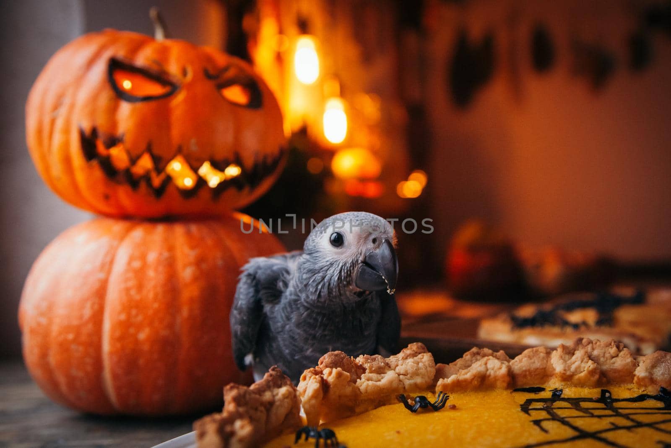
Query: Quick check: width of the orange pumpkin @ 137,314?
Result: roughly 244mm
Query: Tell me the distance between the carved jack-o-lantern pumpkin @ 153,127 and the orange pumpkin @ 137,314.
Result: roughly 161mm
Query: From the image, estimate how long the black plastic spider @ 425,402 really is.
Result: roughly 28mm
Query: How long does the carved jack-o-lantern pumpkin @ 153,127 measure from end to end?
Result: roughly 229mm
Query: In this picture, how far from the camera is the orange pumpkin @ 137,314?
Result: roughly 632mm
